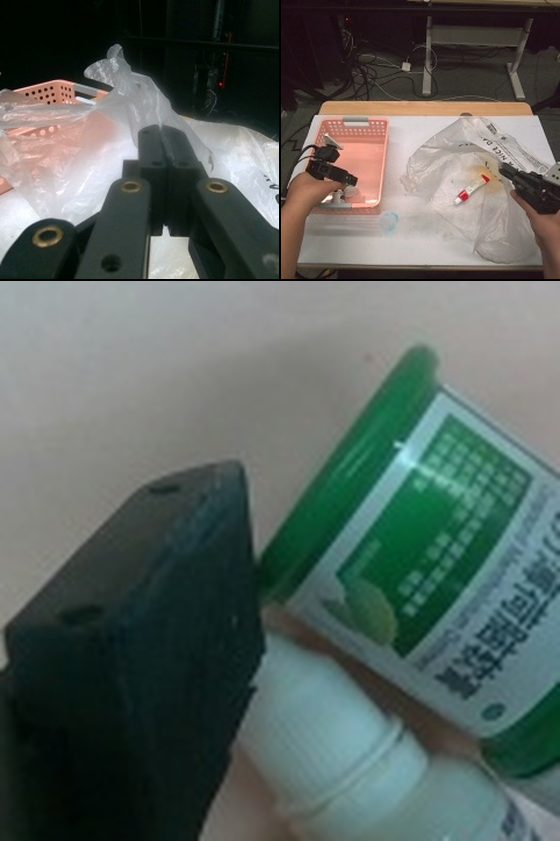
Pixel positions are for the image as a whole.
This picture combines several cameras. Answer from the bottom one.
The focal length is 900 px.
How far away does point <39, 452> sit from the point where this was shot in cm?
Answer:
13.4 centimeters
Check whether the distance from the camera to point <362, 619> exceeds 14 centimeters. True or false?
Answer:
false
Which is farther away in this picture, point <97, 590> or point <329, 399>?
Answer:
point <329, 399>
How far away does point <395, 423> sit from the point where this was shot in cm?
Answer:
10.0 centimeters
What is the direct line distance between point <39, 452> and point <329, 399> in cm?
Answer:
4.1 centimeters
Now find how far point <454, 594> is from point <362, 619>. (in cm)
Answer:
1.1 centimeters
Depth reading at point <362, 465> in cm?
Answer:
9.9 centimeters
